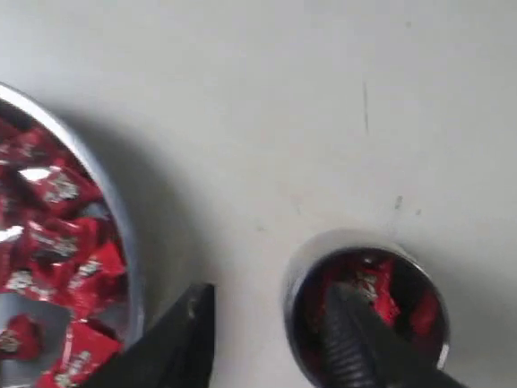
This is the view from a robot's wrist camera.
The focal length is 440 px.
Q1. In which lateral direction, left or right, does the red candy near (92, 287) sit relative to the gripper? Use a full sentence.
A1. Relative to the end effector, the red candy near (92, 287) falls on the left.

Q2. Along the gripper's pointing direction, would the red candy near (92, 287) lie beyond a 79 millimeters advance?
A2. Yep.

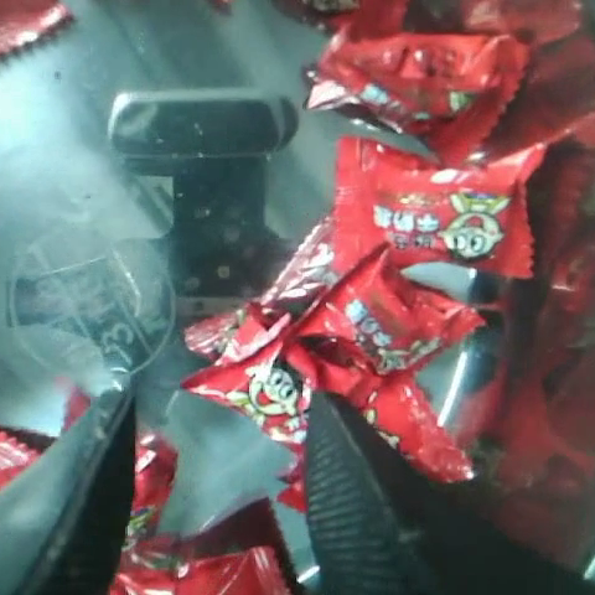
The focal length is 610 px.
Q3. In which lateral direction, left or right, does the red candy near (461, 216) sit relative to the gripper? Use a full sentence.
A3. Relative to the end effector, the red candy near (461, 216) falls on the right.

Q4. Along the gripper's pointing direction, would the red candy near (461, 216) lie beyond a 40 millimeters advance?
A4. Nope.

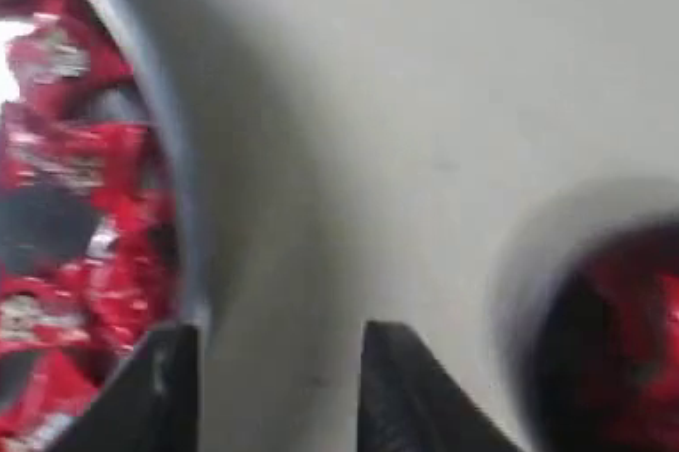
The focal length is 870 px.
Q5. In which lateral direction, left or right, does the red candy near (59, 394) sit relative to the gripper? Use a full sentence.
A5. Relative to the end effector, the red candy near (59, 394) falls on the left.

Q6. Along the gripper's pointing direction, would the red candy near (59, 394) lie beyond a 220 millimeters advance?
A6. Nope.

